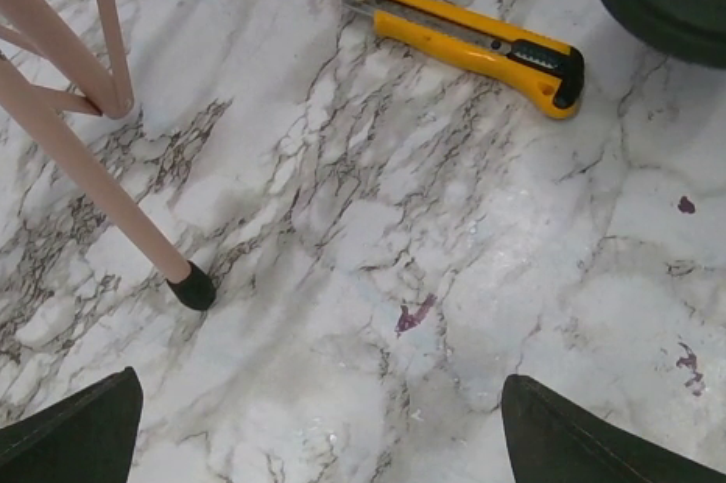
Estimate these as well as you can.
Seen from the wrist camera, the yellow-and-black cutter @ (546, 69) is offset from the fingertips by 110 mm to the right.
The forward distance from the fingertips along the gripper's axis to the yellow-and-black cutter @ (546, 69) is 216 mm.
